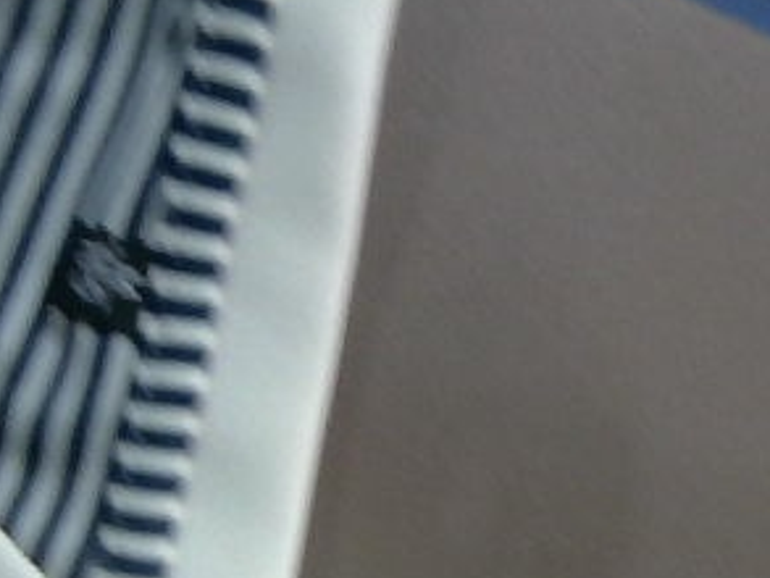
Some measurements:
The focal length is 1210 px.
In this picture, how far from the camera is the small dark label at pixel x=95, y=285? Round it.
I'd say 20 cm.
Tell me if the small dark label at pixel x=95, y=285 would slide into a 3.4 cm opening without touching the sides.
yes
